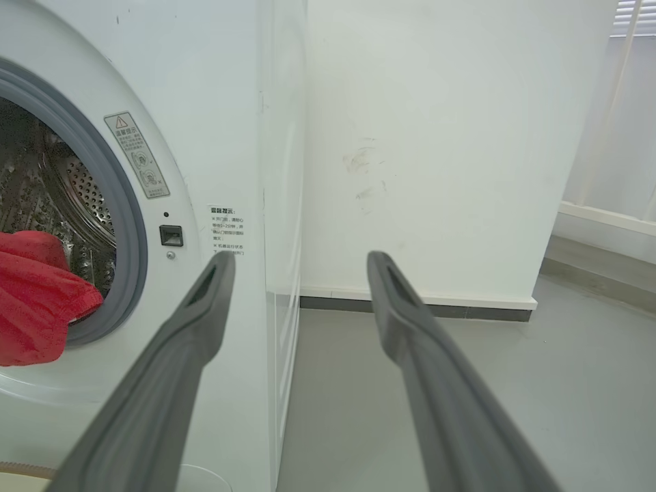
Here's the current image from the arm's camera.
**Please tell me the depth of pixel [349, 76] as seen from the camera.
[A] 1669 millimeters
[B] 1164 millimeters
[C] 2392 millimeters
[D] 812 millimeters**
D

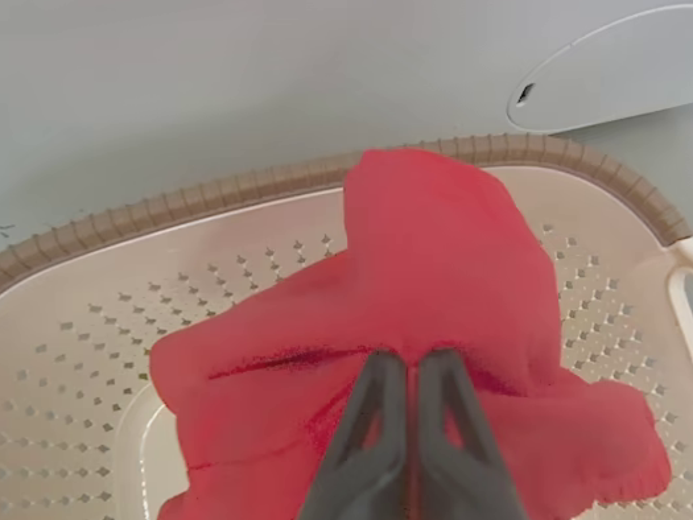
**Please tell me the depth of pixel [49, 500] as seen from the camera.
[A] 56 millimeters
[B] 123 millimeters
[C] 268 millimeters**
C

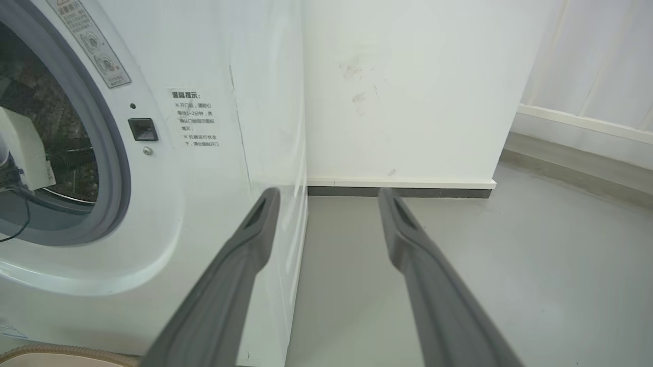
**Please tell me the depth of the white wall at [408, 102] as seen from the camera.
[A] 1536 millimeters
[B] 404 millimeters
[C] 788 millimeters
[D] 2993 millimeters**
C

